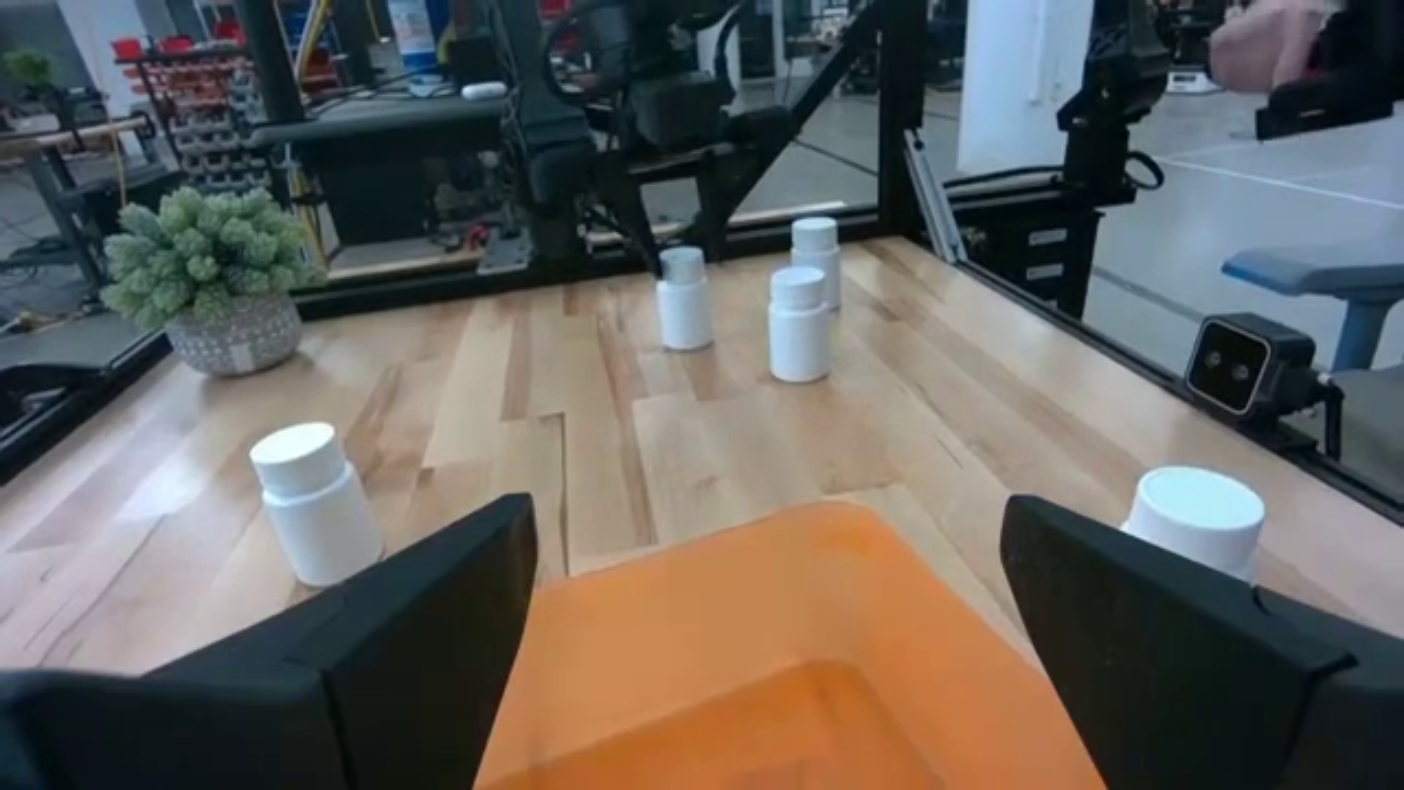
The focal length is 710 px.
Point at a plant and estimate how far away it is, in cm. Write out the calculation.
Position in the image: (202, 253)
Edges: (181, 188), (222, 316)
Size in pixels = √((222 - 181)² + (316 - 188)²) = 134 px
True size ≈ 10.1 cm
Depth = focal length · true size / size in pixels = 710 · 10.1 / 134 = 53.5 cm
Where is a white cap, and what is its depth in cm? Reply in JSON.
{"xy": [1196, 512], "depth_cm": 23.1}
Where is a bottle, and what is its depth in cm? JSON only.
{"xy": [314, 497], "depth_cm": 31.8}
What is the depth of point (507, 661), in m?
0.095
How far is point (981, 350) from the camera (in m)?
0.504
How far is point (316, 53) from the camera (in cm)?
100.7
